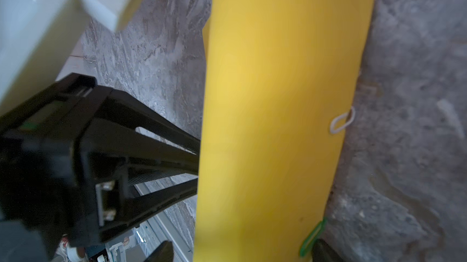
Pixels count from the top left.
Input: In a y-up frame laid over the photo, is the y component of the offset vector from the green clip at 312,237 toward the silvery clip at 342,123 positive or negative?
Output: positive
Input: If this photo were flipped vertically, would the silvery clip at 342,123 appear on the left or right side of the gripper?
Output: right
Input: If the items were numbered upward starting from the bottom of the picture, which of the silvery clip at 342,123 or the green clip at 312,237 gets the smaller number?
Output: the green clip
Input: Which way should I slide the picture under the crop box to centre the green clip at 312,237, left or right?
Output: left
Input: Of left or right, which half of the picture lacks the green clip at 312,237?
Output: left
